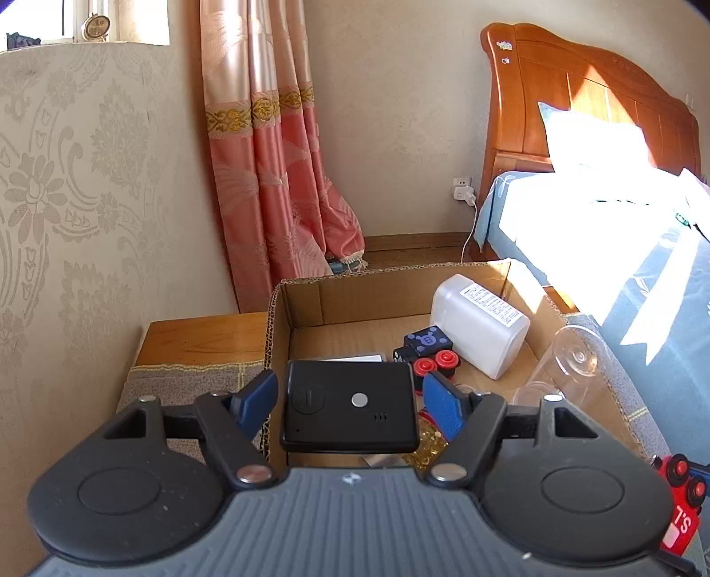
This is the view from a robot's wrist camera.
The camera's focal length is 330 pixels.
In camera coordinates, the white plastic container at (479, 326) has a depth of 26.0 centimeters.
In camera coordinates, the curtain at (275, 177) has a depth of 68.8 centimeters.
In camera coordinates, the open cardboard box at (301, 302) has a depth of 31.7 centimeters.
In camera coordinates, the surface at (518, 135) has a depth of 101.7 centimeters.
In camera coordinates, the surface at (473, 101) has a depth of 110.1 centimeters.
In camera coordinates, the surface at (424, 111) has a depth of 112.4 centimeters.
From the lens, the surface at (494, 199) is about 113.8 centimeters away.
